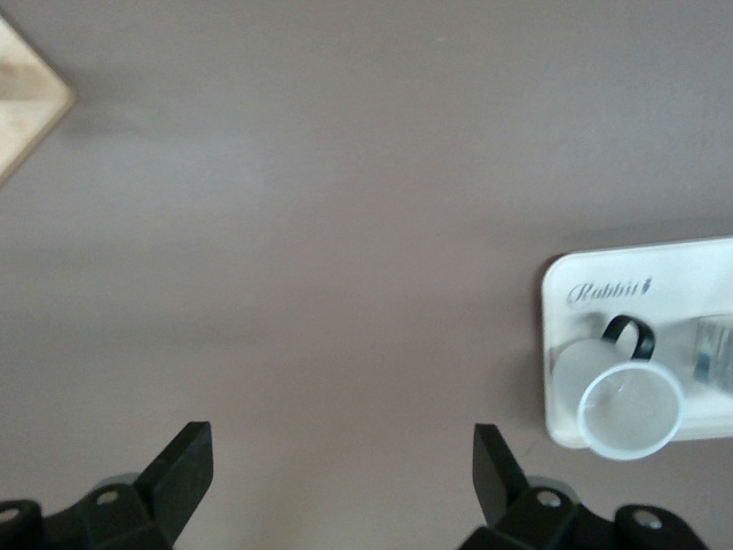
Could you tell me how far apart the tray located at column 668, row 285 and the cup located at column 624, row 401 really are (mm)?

132mm

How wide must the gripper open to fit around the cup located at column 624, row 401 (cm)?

9.0cm

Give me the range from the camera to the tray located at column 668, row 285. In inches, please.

18.2in

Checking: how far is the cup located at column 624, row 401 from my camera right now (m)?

0.477m

